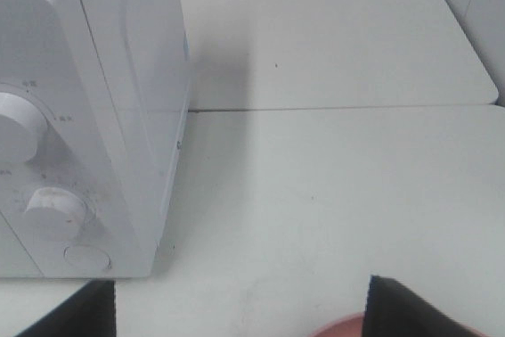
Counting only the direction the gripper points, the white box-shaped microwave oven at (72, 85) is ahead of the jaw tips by 5.8 inches.
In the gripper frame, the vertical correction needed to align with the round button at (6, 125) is 0.8 inches up.
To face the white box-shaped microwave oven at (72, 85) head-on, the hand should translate 3.4 inches left and 1.6 inches up.
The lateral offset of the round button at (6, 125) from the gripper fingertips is 4.8 inches left.
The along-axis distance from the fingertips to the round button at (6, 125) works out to 5.5 inches.
